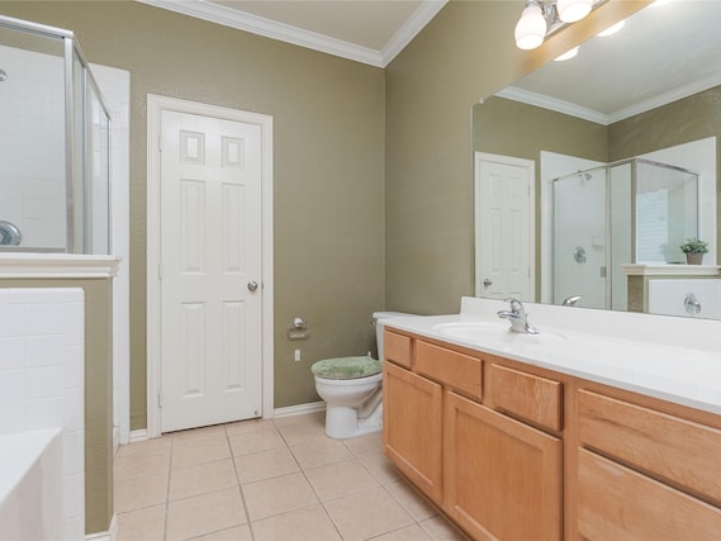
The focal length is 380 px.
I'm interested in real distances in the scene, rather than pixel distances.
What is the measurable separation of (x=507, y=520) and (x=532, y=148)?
1567 mm

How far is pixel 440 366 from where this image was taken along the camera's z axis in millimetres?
1473

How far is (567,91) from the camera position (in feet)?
5.31

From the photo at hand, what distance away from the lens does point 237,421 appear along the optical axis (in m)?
2.67

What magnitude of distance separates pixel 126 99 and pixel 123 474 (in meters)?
2.15

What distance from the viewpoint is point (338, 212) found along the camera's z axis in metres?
2.96

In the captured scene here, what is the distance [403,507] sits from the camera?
167cm

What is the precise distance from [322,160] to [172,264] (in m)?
1.29

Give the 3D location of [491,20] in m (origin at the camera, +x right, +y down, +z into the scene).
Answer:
(0.70, -1.34, 1.98)

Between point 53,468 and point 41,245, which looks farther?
point 41,245

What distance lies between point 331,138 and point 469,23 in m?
1.24

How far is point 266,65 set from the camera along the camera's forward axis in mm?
2750

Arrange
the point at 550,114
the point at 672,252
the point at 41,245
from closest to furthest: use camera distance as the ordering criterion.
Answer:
the point at 672,252
the point at 550,114
the point at 41,245

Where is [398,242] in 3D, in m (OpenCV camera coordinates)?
(0.30, -0.22, 2.90)

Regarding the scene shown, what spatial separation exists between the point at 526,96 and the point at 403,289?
1507 mm

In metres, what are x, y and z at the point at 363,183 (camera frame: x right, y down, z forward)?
(0.03, -0.71, 3.05)

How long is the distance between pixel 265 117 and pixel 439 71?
1247 mm

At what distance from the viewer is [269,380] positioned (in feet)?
8.94

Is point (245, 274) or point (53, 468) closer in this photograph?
point (53, 468)

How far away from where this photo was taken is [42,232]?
6.96 feet

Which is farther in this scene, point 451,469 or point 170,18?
point 170,18

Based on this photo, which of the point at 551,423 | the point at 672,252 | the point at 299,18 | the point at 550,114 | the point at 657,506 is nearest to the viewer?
the point at 657,506

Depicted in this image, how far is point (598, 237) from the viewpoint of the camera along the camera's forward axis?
4.87 feet
